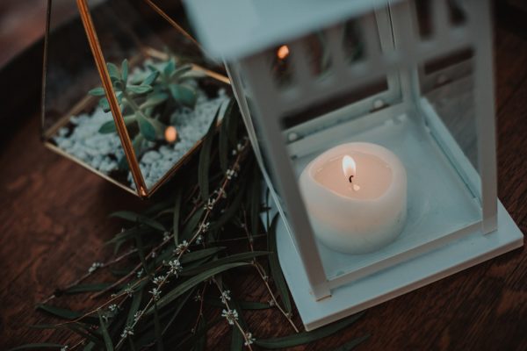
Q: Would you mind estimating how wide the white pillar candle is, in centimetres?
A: 7.0
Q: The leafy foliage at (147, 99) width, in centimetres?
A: 7.9
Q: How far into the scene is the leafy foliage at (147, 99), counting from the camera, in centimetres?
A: 70.1
